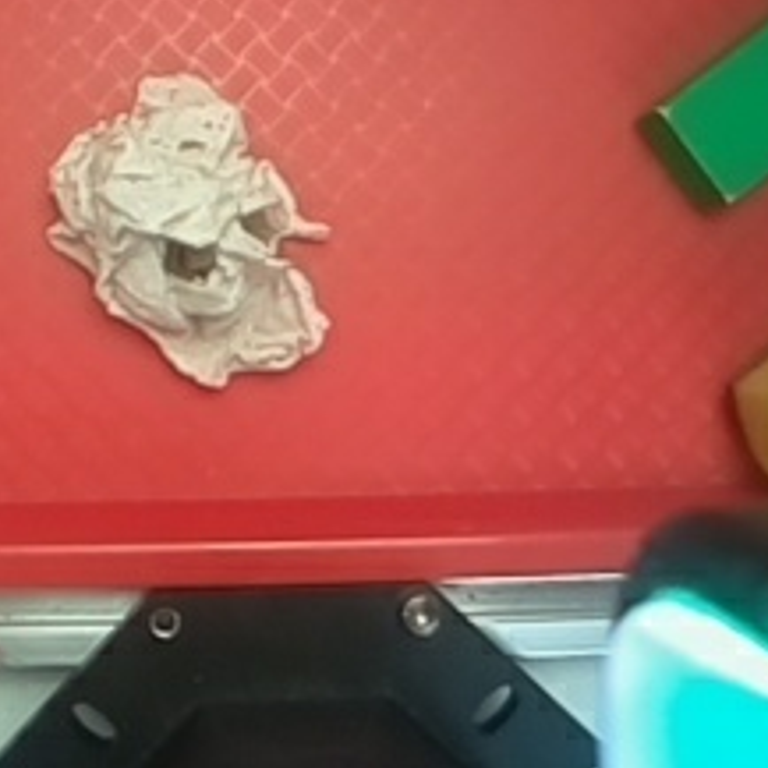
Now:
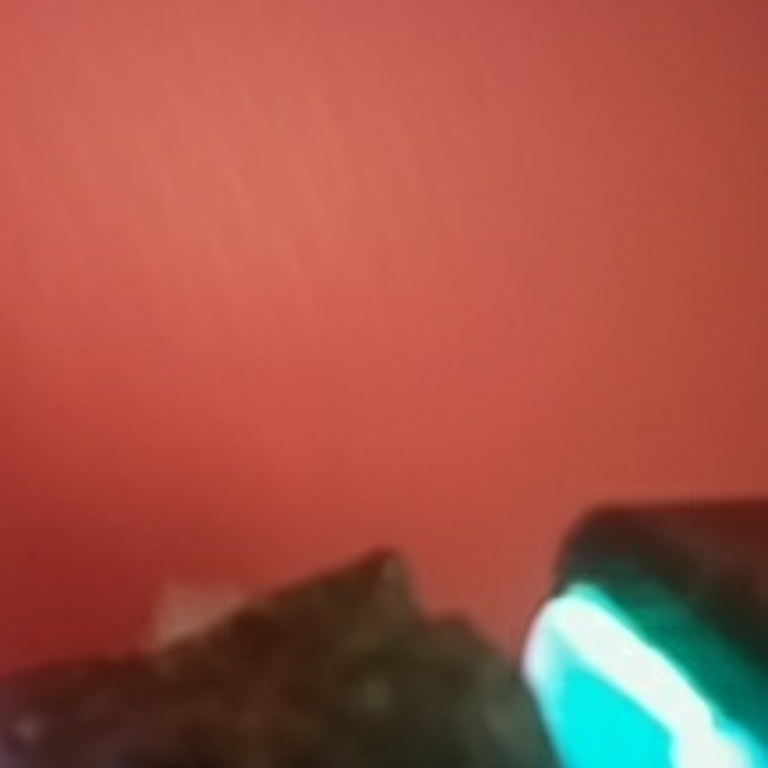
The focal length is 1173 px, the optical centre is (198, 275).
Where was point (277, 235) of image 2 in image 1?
out of view
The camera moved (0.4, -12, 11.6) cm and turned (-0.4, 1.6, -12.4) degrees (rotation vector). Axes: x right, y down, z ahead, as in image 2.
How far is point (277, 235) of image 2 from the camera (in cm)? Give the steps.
Same point in image 1: out of view, so can't triangulate
Depth ~ 17.9 cm
